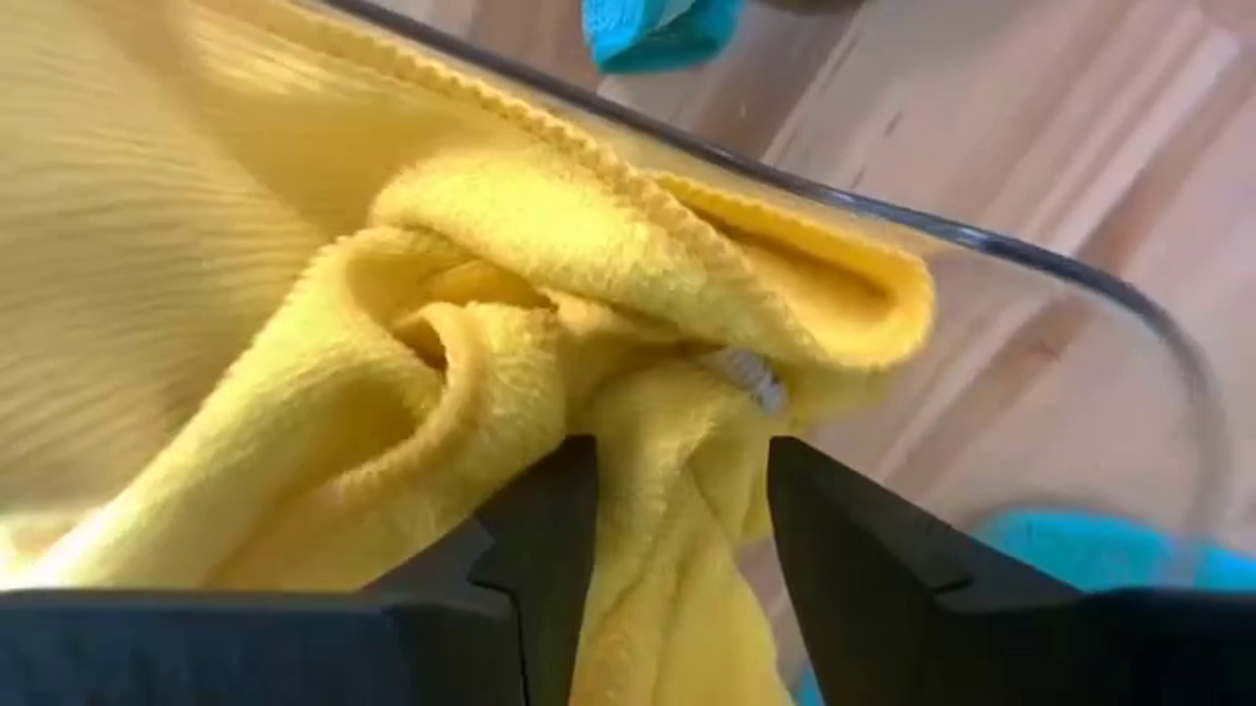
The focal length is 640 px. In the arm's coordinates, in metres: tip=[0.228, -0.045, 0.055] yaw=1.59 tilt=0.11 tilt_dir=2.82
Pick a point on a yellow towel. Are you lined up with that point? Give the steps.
Yellow towel: at (587, 373)
Going straight down, the gripper lands at: (691, 469)
Offset right in the image ≈ -0.017 m
Offset up in the image ≈ 0.016 m
Image right, in the arm's axes = (cos(yaw), sin(yaw)) = (cos(1.59), sin(1.59)) = (-0.019, 1.000)
Image up, in the arm's axes = (-sin(yaw), cos(yaw)) = (-1.000, -0.019)
Move = offset right × image right + offset up × image up = -0.017 × (-0.019, 1.000) + 0.016 × (-1.000, -0.019) = (-0.016, -0.017) m
Goal = tip + move = (0.228, -0.045) + (-0.016, -0.017) = (0.212, -0.062) m
Distance to move = √((-0.016)² + (-0.017)²) = 0.023 m
Lined up (within 0.02 m)? 0.023 ≥ 0.02, so no
